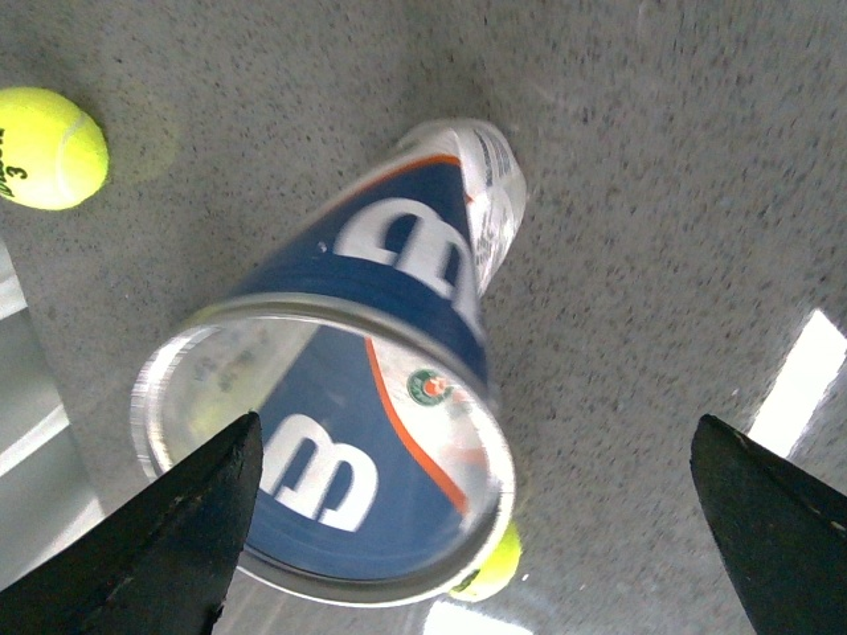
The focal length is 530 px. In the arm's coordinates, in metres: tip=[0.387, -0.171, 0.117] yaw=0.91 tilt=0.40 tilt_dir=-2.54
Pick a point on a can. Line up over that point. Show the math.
Can: at (334, 298)
Going straight down, the gripper lands at: (580, 229)
Error right in the image ≈ -0.024 m
Error up in the image ≈ 0.027 m, after correcting for the viewing angle (in raw pixels, the point is below the landing spot)
Image right, in the arm's axes = (cos(yaw), sin(yaw)) = (cos(0.91), sin(0.91)) = (0.614, 0.790)
Image up, in the arm's axes = (-sin(yaw), cos(yaw)) = (-0.790, 0.614)
Move = error right × image right + error up × image up = -0.024 × (0.614, 0.790) + 0.027 × (-0.790, 0.614) = (-0.036, -0.002) m
Target = tip + move = (0.387, -0.171) + (-0.036, -0.002) = (0.351, -0.173) m
Length of the move = √((-0.036)² + (-0.002)²) = 0.036 m
Lined up already (within 0.02 m)? 0.036 ≥ 0.02, so no
